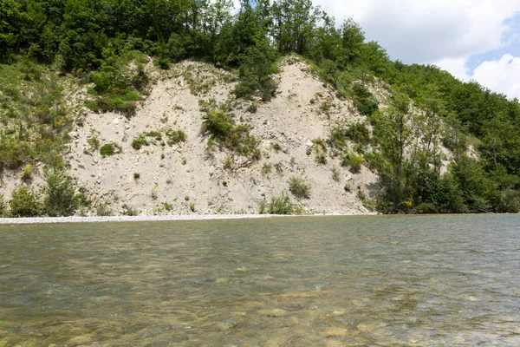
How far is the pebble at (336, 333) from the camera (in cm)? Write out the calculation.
Edge pixels: (322, 332), (347, 331)
Physical size ≈ 30.6 cm
Size in the image = √((347 − 322)² + (332 − 331)²) = 25 px
Focal length ≈ 360 px
Depth = focal length × physical size ÷ size in the image = 360 × 30.6 ÷ 25 = 440.6 cm
